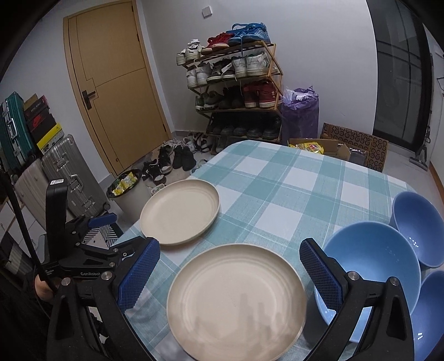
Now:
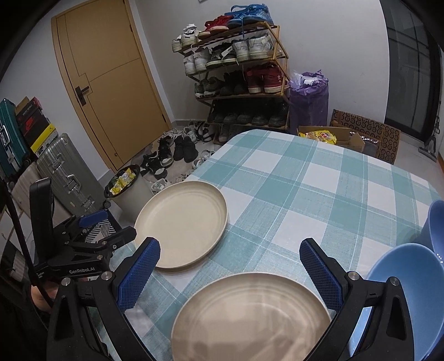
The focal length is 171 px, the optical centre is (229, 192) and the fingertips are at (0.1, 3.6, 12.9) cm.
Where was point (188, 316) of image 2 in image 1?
[182, 285]
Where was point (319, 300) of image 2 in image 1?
[294, 271]
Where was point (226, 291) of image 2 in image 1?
[215, 261]
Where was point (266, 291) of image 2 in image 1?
[250, 262]
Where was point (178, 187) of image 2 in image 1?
[179, 184]
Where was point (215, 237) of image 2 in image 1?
[207, 222]
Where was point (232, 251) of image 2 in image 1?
[222, 233]
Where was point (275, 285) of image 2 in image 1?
[258, 257]
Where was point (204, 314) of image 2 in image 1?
[197, 281]
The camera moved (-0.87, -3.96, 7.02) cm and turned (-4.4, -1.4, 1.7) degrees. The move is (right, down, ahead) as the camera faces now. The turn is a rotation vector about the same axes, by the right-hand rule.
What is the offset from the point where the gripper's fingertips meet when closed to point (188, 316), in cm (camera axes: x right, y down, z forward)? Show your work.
Match in image 1: (182, 285)
Lens distortion: too large to triangulate
Estimated depth ~ 17.6 cm
Right of the camera ~ -5.5 cm
Down from the camera ~ 16.5 cm
From the fingertips = (right, down, depth) - fingertips = (-5.5, 16.5, 17.6) - (0.1, 3.6, 12.9) = (-5.6, 12.9, 4.7) cm
If I closed now, would that point be between the fingertips? no
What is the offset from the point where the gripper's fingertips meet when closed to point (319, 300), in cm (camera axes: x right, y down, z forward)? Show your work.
Match in image 1: (294, 271)
Lens distortion: too large to triangulate
Estimated depth ~ 15.0 cm
Right of the camera ~ 10.6 cm
Down from the camera ~ 12.8 cm
From the fingertips = (right, down, depth) - fingertips = (10.6, 12.8, 15.0) - (0.1, 3.6, 12.9) = (10.5, 9.2, 2.1) cm
If I closed now, would that point be between the fingertips? no
